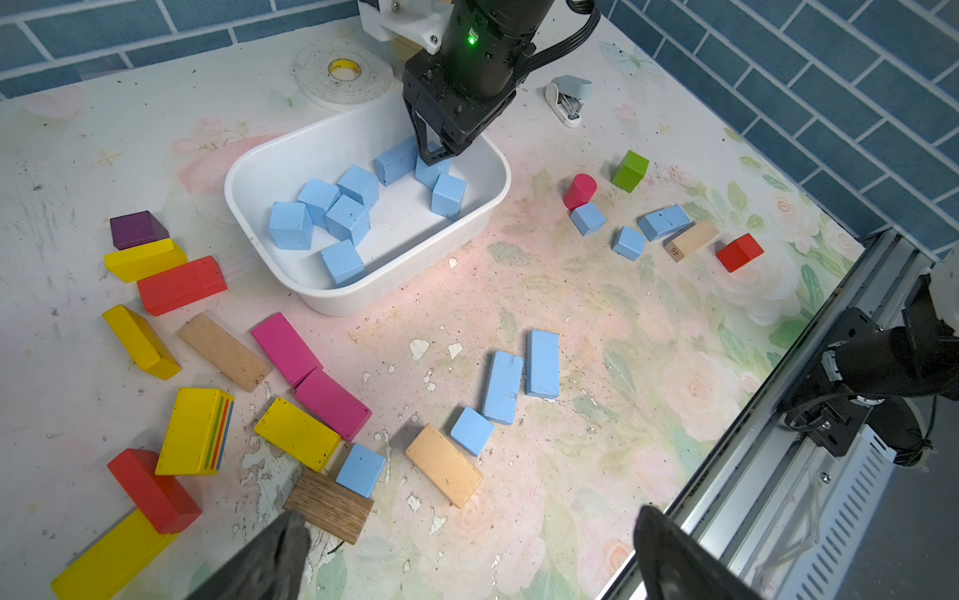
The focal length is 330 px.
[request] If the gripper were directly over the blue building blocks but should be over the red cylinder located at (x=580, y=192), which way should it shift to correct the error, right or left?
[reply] right
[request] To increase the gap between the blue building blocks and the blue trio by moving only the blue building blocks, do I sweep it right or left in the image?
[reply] left
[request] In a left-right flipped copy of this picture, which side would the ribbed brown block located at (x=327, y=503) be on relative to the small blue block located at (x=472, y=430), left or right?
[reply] right
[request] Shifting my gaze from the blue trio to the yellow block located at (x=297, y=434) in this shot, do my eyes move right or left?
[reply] left
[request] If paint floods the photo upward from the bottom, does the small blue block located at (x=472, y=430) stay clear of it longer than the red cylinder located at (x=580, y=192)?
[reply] no
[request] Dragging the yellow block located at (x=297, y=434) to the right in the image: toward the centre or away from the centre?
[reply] toward the centre
